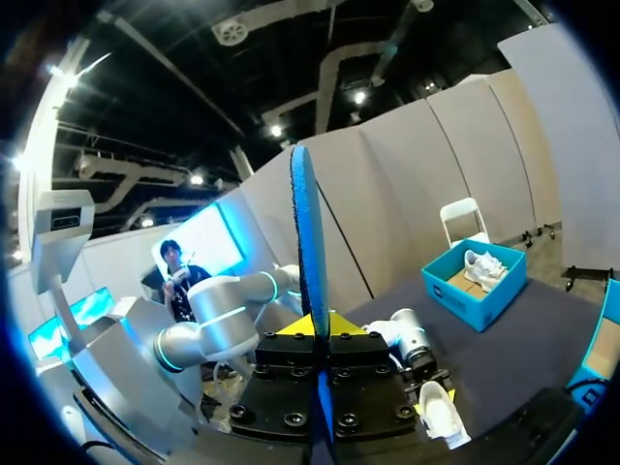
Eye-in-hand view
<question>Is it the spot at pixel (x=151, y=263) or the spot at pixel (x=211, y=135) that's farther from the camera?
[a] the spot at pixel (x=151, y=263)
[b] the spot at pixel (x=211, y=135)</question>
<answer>[b] the spot at pixel (x=211, y=135)</answer>
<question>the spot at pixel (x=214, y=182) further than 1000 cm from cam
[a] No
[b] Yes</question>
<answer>[a] No</answer>
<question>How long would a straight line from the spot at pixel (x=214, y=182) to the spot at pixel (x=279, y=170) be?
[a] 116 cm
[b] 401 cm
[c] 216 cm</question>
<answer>[b] 401 cm</answer>
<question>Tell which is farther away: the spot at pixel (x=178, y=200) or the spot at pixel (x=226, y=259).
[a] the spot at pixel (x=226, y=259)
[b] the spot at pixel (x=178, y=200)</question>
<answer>[b] the spot at pixel (x=178, y=200)</answer>
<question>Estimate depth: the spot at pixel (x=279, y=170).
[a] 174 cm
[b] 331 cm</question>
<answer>[a] 174 cm</answer>
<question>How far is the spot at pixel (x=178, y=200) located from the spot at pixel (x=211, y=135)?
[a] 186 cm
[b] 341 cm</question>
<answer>[a] 186 cm</answer>
